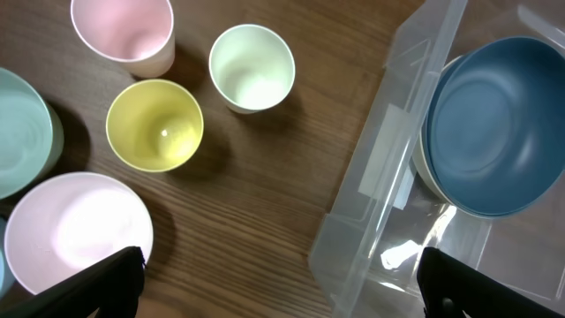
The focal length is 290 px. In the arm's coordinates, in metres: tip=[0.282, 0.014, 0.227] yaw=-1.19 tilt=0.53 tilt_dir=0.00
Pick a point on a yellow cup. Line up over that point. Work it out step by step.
Yellow cup: at (154, 120)
Spot straight below the gripper: (237, 195)
Error right in the picture ≈ -0.090 m
Error up in the picture ≈ 0.081 m
Picture right, in the arm's axes = (cos(yaw), sin(yaw)) = (cos(-1.19), sin(-1.19)) = (0.372, -0.928)
Picture up, in the arm's axes = (-sin(yaw), cos(yaw)) = (0.928, 0.372)
Move = error right · picture right + error up · picture up = -0.090 · (0.372, -0.928) + 0.081 · (0.928, 0.372) = (0.042, 0.114) m
Target = tip + move = (0.282, 0.014) + (0.042, 0.114) = (0.324, 0.128) m
Distance to move = √(0.042² + 0.114²) = 0.121 m
Lined up to begin with (within 0.02 m)? 0.121 ≥ 0.02, so no
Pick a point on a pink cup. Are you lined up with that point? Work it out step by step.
Pink cup: at (122, 26)
Spot straight below the gripper: (237, 195)
Error right in the picture ≈ -0.122 m
Error up in the picture ≈ 0.177 m
Picture right, in the arm's axes = (cos(yaw), sin(yaw)) = (cos(-1.19), sin(-1.19)) = (0.372, -0.928)
Picture up, in the arm's axes = (-sin(yaw), cos(yaw)) = (0.928, 0.372)
Move = error right · picture right + error up · picture up = -0.122 · (0.372, -0.928) + 0.177 · (0.928, 0.372) = (0.119, 0.179) m
Target = tip + move = (0.282, 0.014) + (0.119, 0.179) = (0.401, 0.193) m
Distance to move = √(0.119² + 0.179²) = 0.215 m
Lined up (within 0.02 m)? 0.215 ≥ 0.02, so no
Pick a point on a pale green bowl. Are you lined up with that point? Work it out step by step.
Pale green bowl: at (32, 138)
Spot straight below the gripper: (237, 195)
Error right in the picture ≈ -0.207 m
Error up in the picture ≈ 0.060 m
Picture right, in the arm's axes = (cos(yaw), sin(yaw)) = (cos(-1.19), sin(-1.19)) = (0.372, -0.928)
Picture up, in the arm's axes = (-sin(yaw), cos(yaw)) = (0.928, 0.372)
Move = error right · picture right + error up · picture up = -0.207 · (0.372, -0.928) + 0.060 · (0.928, 0.372) = (-0.021, 0.214) m
Target = tip + move = (0.282, 0.014) + (-0.021, 0.214) = (0.261, 0.228) m
Distance to move = √((-0.021)² + 0.214²) = 0.215 m
Lined up (within 0.02 m)? 0.215 ≥ 0.02, so no
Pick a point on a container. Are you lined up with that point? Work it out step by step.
Container: at (470, 26)
Spot straight below the gripper: (237, 195)
Error right in the picture ≈ 0.287 m
Error up in the picture ≈ 0.213 m
Picture right, in the arm's axes = (cos(yaw), sin(yaw)) = (cos(-1.19), sin(-1.19)) = (0.372, -0.928)
Picture up, in the arm's axes = (-sin(yaw), cos(yaw)) = (0.928, 0.372)
Move = error right · picture right + error up · picture up = 0.287 · (0.372, -0.928) + 0.213 · (0.928, 0.372) = (0.304, -0.187) m
Target = tip + move = (0.282, 0.014) + (0.304, -0.187) = (0.586, -0.173) m
Distance to move = √(0.304² + (-0.187)²) = 0.357 m
Lined up (within 0.02 m)? 0.357 ≥ 0.02, so no
